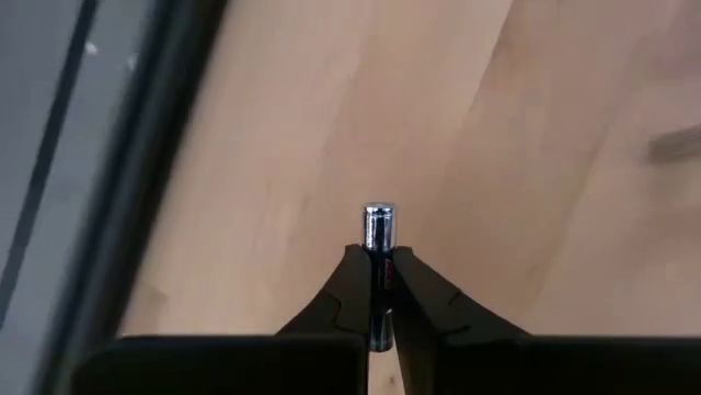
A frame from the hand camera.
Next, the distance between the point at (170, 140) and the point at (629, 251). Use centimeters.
18.0

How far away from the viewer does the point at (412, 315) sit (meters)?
0.077

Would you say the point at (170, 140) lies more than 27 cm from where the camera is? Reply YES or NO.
NO

